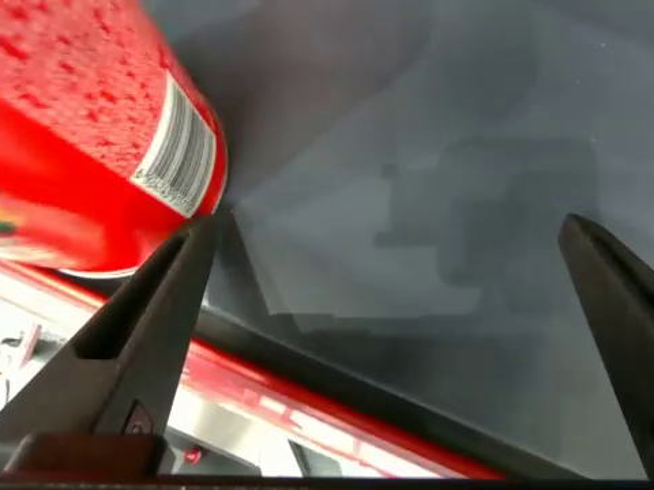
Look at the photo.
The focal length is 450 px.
Q: How far from the camera would you say point (67,64) is? Measure in cm. Answer in JSON.
A: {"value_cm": 7.4}
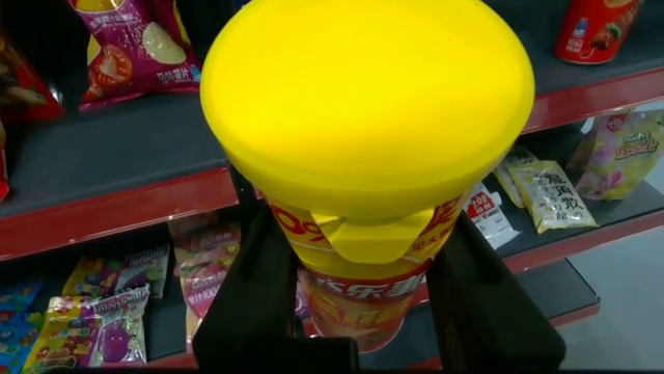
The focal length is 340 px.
Q: How far from the camera would you say point (522,260) is? Measure in cm. Answer in JSON.
A: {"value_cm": 70.9}
